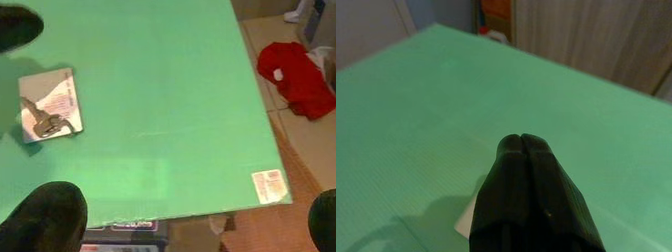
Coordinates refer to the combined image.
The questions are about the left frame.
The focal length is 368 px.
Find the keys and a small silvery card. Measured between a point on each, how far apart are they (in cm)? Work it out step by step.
Keys: at (45, 120), depth ≈ 32.3 cm
Small silvery card: at (52, 102), depth ≈ 33.3 cm
Offset in the image plane ≈ 1.8 cm
Depth offset = 33.3 − 32.3 = 1.0 cm
Total distance = √(offset in the image plane² + depth offset²) = √(1.8² + 1.0²) = 2.1 cm
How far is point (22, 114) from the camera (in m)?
0.327
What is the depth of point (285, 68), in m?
1.008
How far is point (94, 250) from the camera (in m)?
0.291
